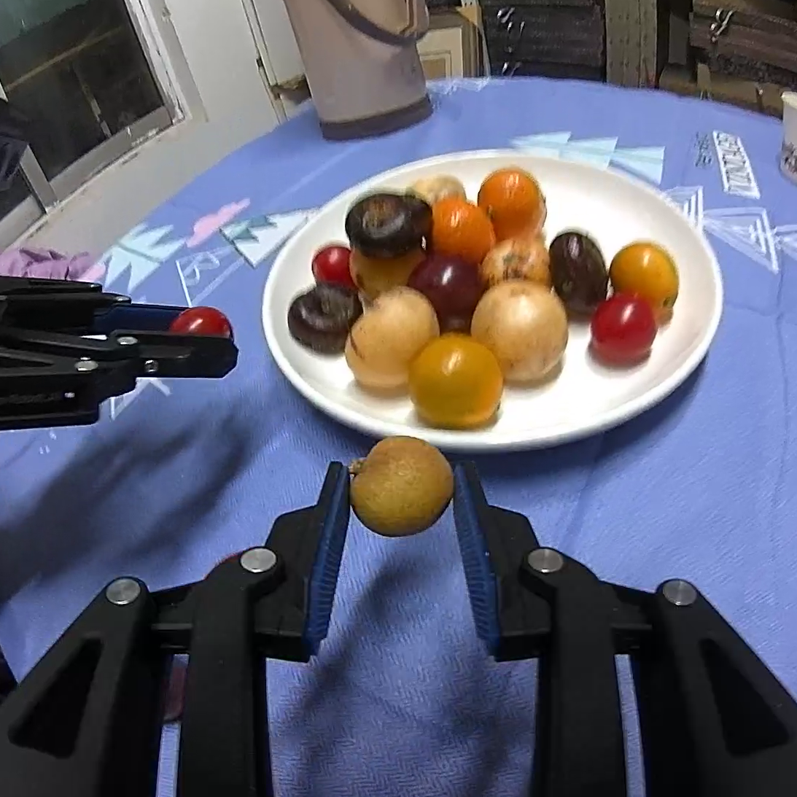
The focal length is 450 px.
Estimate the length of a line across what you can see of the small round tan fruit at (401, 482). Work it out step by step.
Actual size ~ 2.7 cm
Endpoints: (401, 437), (401, 535)
Apparent size = 535 - 437 = 98 px
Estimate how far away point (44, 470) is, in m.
0.241
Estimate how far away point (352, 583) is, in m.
0.162
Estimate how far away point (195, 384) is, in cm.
26.3
